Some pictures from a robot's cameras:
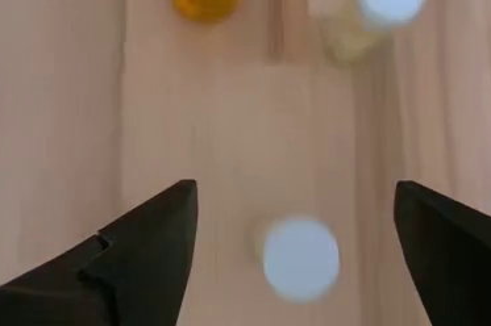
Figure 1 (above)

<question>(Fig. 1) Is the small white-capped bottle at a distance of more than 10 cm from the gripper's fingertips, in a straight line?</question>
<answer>No.</answer>
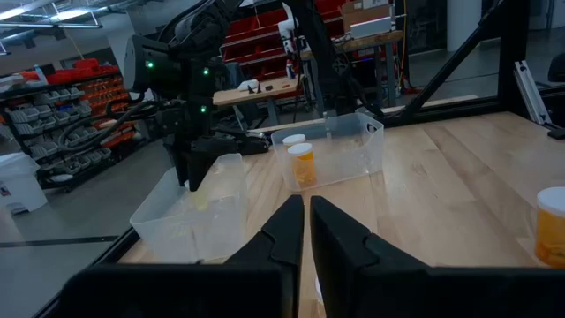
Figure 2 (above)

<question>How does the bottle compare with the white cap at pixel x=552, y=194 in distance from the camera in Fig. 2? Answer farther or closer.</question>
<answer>Farther.</answer>
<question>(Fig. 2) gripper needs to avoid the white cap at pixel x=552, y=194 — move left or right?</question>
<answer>Left.</answer>
